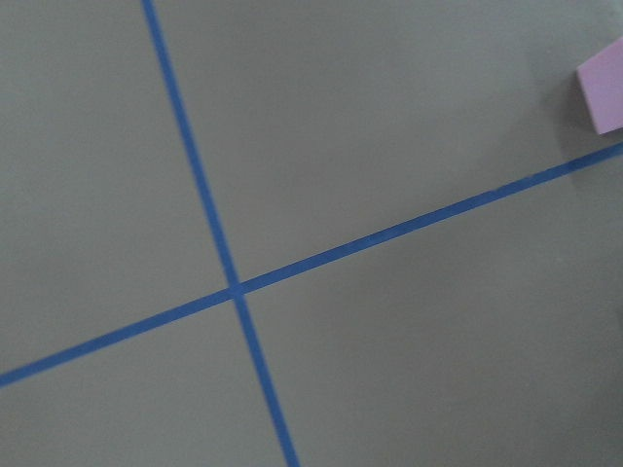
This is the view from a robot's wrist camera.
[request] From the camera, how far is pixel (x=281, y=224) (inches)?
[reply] The depth is 15.3 inches.
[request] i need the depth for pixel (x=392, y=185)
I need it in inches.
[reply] Looks like 15.4 inches.
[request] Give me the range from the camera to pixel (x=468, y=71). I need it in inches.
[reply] It's roughly 15.6 inches from the lens.
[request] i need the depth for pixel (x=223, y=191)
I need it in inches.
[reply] Approximately 15.4 inches.
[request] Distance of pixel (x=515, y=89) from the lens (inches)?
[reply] The depth is 15.6 inches.
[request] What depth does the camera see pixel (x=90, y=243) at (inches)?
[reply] Around 15.2 inches.
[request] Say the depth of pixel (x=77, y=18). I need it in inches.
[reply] I'd say 15.7 inches.
